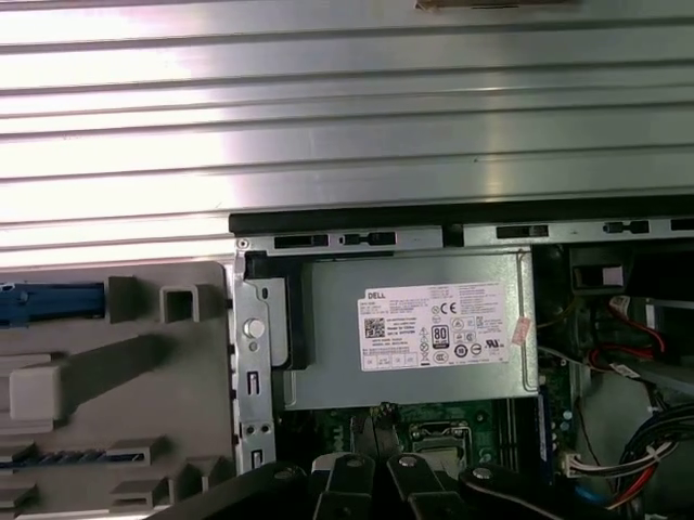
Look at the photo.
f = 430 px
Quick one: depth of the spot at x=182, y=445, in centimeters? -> 36.6 cm from the camera.
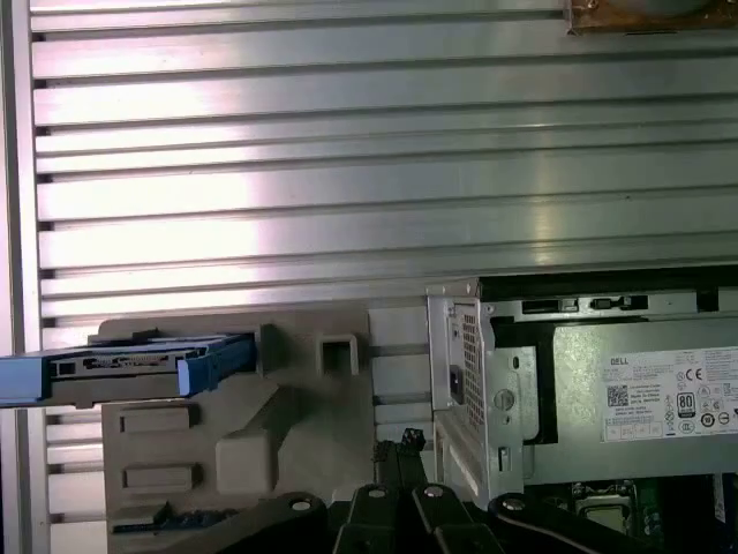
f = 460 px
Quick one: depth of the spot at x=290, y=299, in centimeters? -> 37.5 cm from the camera.
